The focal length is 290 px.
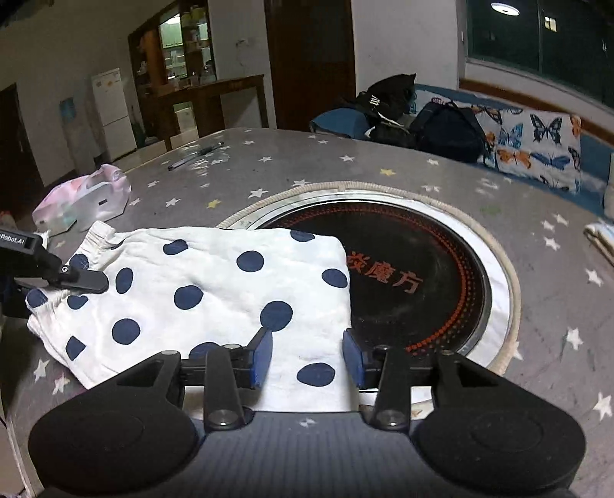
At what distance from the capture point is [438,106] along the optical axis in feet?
4.209

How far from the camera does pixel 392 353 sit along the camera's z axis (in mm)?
90

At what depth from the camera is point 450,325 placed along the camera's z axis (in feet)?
0.624

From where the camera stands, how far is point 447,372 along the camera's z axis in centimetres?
7.1

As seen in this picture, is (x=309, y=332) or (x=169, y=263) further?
(x=169, y=263)

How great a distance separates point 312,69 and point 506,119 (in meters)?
1.663

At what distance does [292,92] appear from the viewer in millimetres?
2299

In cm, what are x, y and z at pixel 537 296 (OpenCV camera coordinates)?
(20.6, 2.9, 19.4)

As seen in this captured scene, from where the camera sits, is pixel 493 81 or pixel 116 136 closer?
pixel 493 81

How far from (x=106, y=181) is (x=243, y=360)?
39.8cm

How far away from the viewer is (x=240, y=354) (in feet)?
0.316

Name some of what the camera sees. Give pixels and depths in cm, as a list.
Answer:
- round cooktop (422, 276): 23.2 cm
- pale plastic bag (83, 203): 32.3 cm
- spotted shorts (215, 295): 17.5 cm
- pen (199, 153): 53.8 cm
- star-patterned table (384, 161): 43.0 cm

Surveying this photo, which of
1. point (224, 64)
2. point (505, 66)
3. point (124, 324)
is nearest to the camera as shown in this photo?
point (124, 324)

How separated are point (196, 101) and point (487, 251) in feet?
7.862

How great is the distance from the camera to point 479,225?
0.280 meters

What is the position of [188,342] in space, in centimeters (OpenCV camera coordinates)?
(-6.5, 4.2, 14.2)

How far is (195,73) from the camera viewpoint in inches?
90.79

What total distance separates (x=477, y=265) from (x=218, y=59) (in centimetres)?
330.0
